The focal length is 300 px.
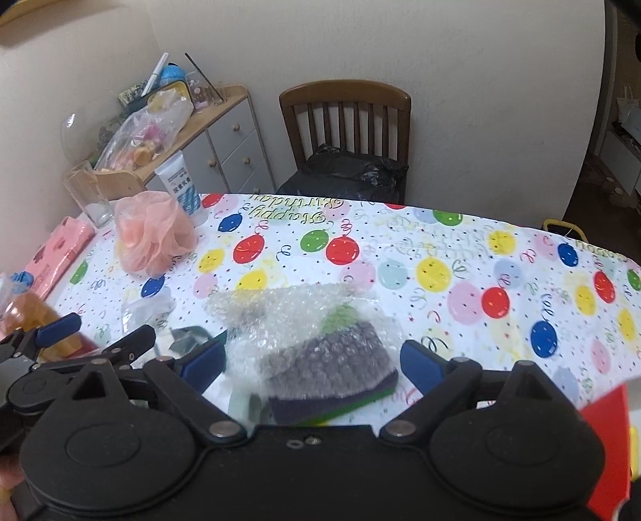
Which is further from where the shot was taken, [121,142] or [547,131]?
[547,131]

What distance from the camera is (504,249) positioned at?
332mm

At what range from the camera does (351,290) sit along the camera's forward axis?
1.091 feet

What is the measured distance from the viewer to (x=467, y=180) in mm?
1004

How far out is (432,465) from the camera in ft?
0.144

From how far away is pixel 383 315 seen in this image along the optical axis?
306 mm

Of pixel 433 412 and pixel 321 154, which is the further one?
pixel 321 154

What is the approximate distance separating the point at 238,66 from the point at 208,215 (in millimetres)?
770

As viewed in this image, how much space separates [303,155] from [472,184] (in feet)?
2.203

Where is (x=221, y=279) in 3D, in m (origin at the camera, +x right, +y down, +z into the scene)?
(-0.121, 0.008, 0.377)

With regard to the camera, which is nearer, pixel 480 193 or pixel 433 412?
pixel 433 412

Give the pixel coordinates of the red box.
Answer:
[615,437]

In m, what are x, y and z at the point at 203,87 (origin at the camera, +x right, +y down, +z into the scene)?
(-0.399, -0.668, 0.866)

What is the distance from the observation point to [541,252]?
317mm

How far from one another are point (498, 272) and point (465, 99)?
2.567ft

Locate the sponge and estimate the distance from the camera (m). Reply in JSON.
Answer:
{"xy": [332, 371], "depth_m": 0.237}

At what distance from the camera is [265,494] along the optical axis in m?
0.039

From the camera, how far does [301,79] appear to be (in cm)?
87.7

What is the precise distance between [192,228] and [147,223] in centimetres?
7.7
